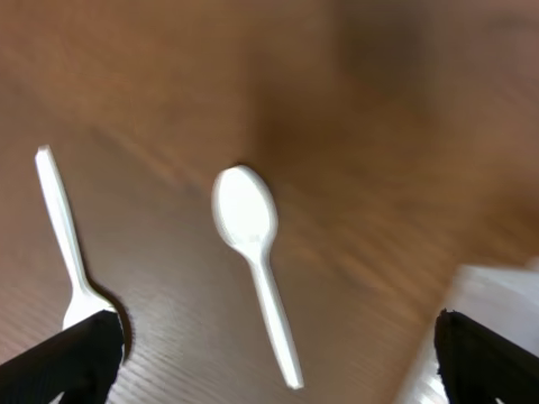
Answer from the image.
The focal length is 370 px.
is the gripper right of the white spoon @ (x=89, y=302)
Yes.

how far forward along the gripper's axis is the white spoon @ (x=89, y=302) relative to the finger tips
Along where the gripper points, the separation between its tips and the white spoon @ (x=89, y=302) is 126 millimeters.

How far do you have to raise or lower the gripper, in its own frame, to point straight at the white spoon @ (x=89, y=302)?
The TCP, moving up or down in the gripper's frame to center on the white spoon @ (x=89, y=302), needs to go 102 millimeters down.

